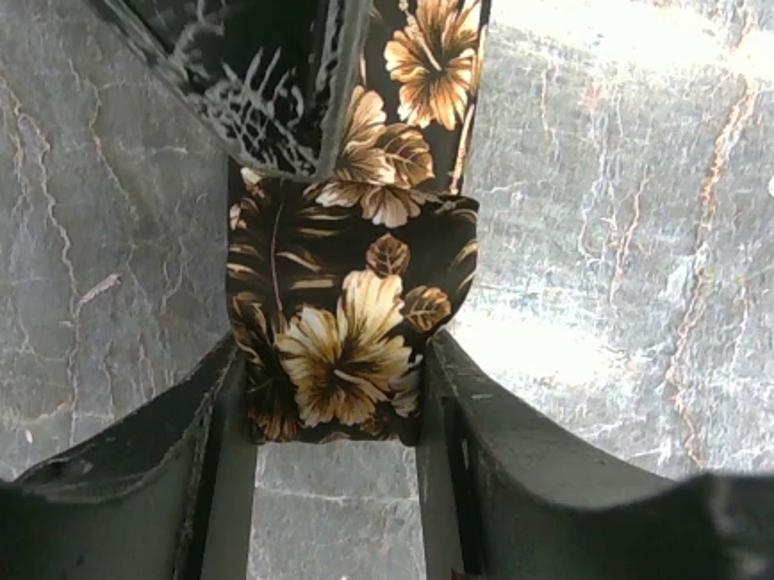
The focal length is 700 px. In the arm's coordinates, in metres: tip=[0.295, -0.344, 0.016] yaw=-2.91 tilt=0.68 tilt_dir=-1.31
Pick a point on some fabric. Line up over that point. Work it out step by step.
Fabric: at (350, 268)
Spot straight below the gripper: (339, 336)
Gap right in the image: about 0.003 m
Gap up in the image: about 0.021 m
Image right, in the arm's axes = (cos(yaw), sin(yaw)) = (cos(-2.91), sin(-2.91)) = (-0.973, -0.230)
Image up, in the arm's axes = (-sin(yaw), cos(yaw)) = (0.230, -0.973)
Move = gap right * image right + gap up * image up = 0.003 * (-0.973, -0.230) + 0.021 * (0.230, -0.973) = (0.002, -0.021) m
Goal = tip + move = (0.295, -0.344) + (0.002, -0.021) = (0.297, -0.365) m
Length of the move = sqrt(0.002^2 + (-0.021)^2) = 0.021 m
Lined up to begin with (within 0.02 m)? 0.021 >= 0.02, so no
